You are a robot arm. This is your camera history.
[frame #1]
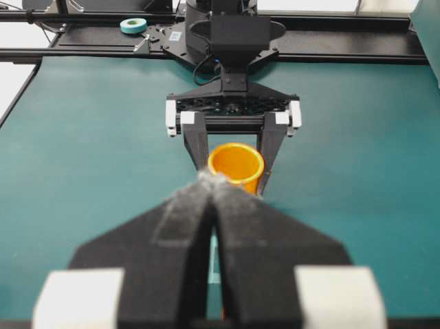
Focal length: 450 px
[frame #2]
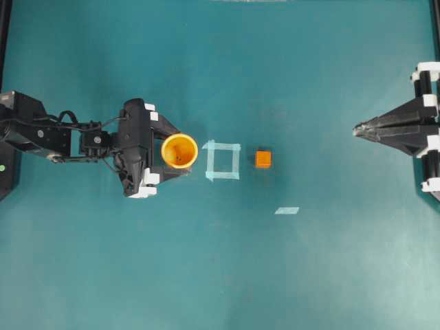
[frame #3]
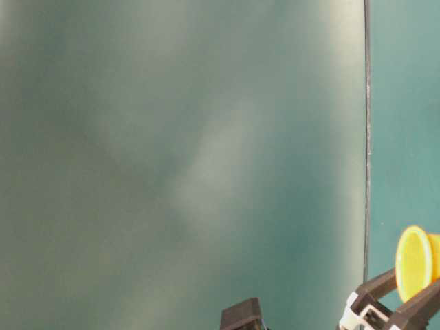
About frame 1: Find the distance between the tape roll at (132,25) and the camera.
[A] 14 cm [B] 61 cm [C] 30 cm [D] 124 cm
[B] 61 cm
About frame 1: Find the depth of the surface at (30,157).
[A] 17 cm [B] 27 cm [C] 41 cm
[C] 41 cm
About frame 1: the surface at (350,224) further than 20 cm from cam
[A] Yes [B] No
[A] Yes
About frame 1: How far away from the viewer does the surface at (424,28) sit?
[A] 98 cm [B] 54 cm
[B] 54 cm
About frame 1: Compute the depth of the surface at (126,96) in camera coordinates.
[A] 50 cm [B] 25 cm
[A] 50 cm
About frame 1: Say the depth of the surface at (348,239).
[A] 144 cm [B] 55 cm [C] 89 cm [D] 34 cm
[D] 34 cm
